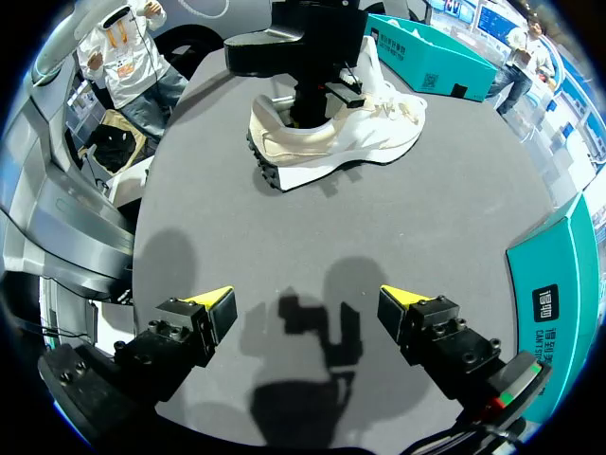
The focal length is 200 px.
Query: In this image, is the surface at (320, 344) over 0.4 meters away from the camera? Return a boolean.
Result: false
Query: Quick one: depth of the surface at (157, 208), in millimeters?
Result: about 277 millimeters
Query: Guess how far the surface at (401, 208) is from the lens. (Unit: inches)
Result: about 9.8 inches
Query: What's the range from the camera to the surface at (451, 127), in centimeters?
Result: about 31.1 centimeters
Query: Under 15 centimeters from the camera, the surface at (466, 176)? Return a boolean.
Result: false
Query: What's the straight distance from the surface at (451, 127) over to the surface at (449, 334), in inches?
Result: about 16.9 inches
